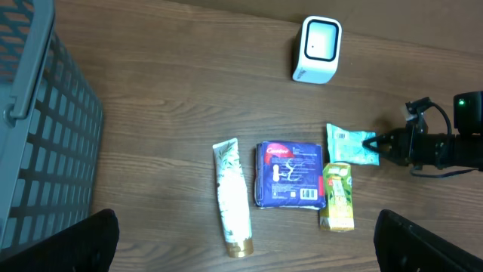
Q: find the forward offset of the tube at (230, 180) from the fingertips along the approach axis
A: Roughly 29.7 cm
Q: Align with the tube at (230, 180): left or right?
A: Left
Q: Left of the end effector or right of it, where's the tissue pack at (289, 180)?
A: Right
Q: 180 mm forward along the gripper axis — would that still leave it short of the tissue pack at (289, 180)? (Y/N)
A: Y
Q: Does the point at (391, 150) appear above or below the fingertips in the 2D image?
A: Above
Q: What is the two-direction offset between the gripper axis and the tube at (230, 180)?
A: Left by 2.3 cm, down by 19.6 cm
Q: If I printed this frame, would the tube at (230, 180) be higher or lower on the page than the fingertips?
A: Higher
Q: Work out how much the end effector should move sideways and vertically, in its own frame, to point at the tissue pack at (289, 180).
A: Right by 8.6 cm, down by 20.2 cm
